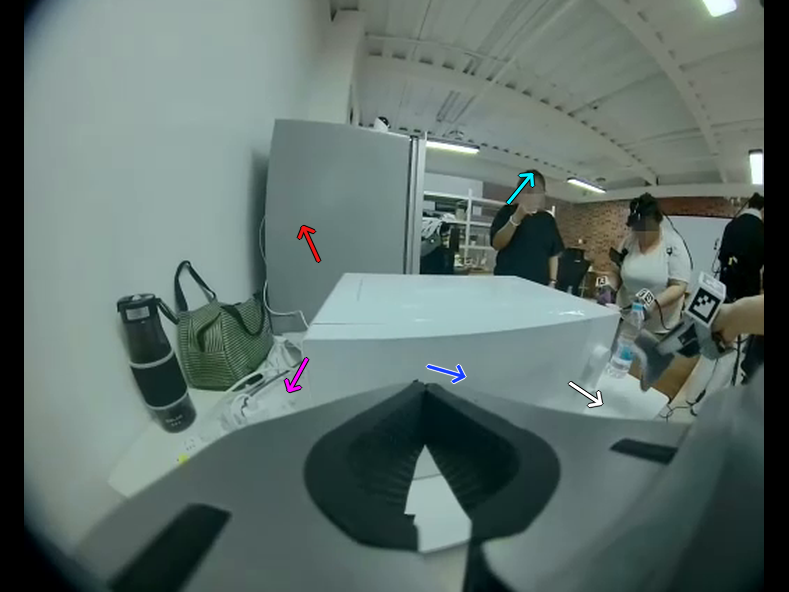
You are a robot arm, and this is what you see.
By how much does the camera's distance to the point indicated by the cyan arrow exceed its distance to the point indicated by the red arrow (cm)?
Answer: 37.5 cm
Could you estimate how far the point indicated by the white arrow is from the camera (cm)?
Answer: 36.6 cm
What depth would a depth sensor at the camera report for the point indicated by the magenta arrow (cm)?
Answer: 48.2 cm
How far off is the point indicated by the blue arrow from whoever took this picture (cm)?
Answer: 21.7 cm
